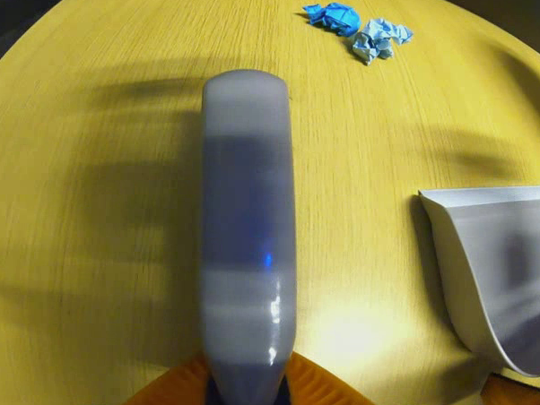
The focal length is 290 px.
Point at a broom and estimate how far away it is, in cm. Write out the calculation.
Location: (248, 234)
Edge pixels: (200, 304), (295, 304)
Size in the image = 295 − 200 = 95 px
True size ≈ 3.0 cm
Depth = focal length × true size / size in the image = 290 × 3.0 / 95 = 9.2 cm
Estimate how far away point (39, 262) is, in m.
0.144
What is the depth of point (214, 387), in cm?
8.6
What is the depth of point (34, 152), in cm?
16.0
